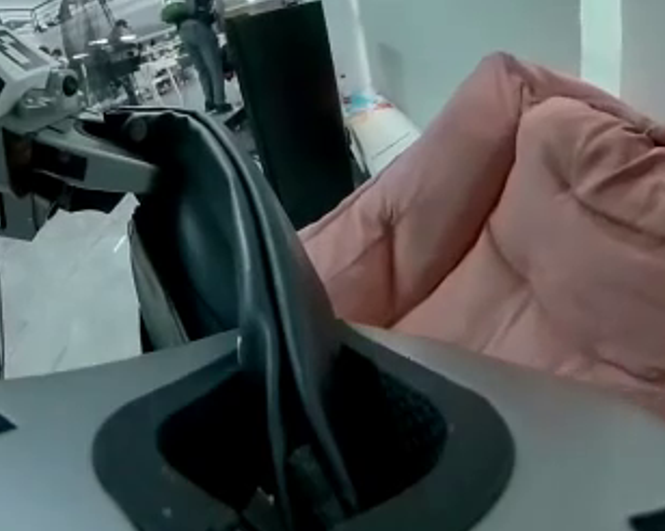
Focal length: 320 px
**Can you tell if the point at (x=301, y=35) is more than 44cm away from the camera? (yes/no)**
Yes

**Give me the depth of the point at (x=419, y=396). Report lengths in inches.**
3.2

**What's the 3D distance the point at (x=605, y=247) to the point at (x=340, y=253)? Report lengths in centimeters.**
38.1

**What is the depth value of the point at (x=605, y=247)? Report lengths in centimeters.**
25.9

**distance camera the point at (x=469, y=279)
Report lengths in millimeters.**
469

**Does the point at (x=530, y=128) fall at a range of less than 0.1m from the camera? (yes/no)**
No

